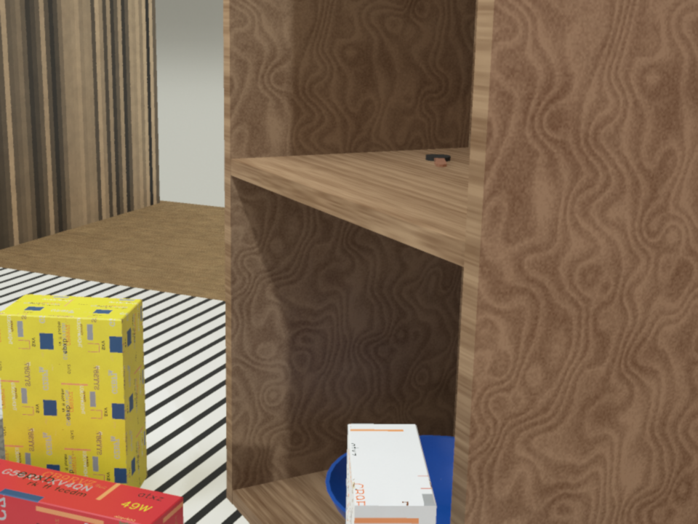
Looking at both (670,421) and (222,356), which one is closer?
(670,421)

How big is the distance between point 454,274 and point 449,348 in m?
0.07

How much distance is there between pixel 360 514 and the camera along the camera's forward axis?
429mm

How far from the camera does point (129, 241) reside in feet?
15.41

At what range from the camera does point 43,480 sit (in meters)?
0.74

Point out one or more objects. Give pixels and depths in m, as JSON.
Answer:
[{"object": "box", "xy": [75, 386], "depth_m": 0.763}]

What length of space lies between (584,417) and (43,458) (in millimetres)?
456

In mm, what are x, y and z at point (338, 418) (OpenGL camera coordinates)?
(-9, -132, -828)

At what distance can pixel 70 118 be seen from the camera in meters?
4.84

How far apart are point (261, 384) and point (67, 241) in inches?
161.50

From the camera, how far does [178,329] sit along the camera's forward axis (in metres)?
1.24

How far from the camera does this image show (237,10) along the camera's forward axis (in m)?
0.71

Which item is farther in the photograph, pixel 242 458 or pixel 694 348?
pixel 242 458

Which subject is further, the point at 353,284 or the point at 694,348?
the point at 353,284

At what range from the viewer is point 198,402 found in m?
1.00

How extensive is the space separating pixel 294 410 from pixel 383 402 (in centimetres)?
8.6

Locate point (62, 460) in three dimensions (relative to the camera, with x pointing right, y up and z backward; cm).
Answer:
(-22.7, -15.7, -77.9)

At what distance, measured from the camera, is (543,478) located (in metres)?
0.52
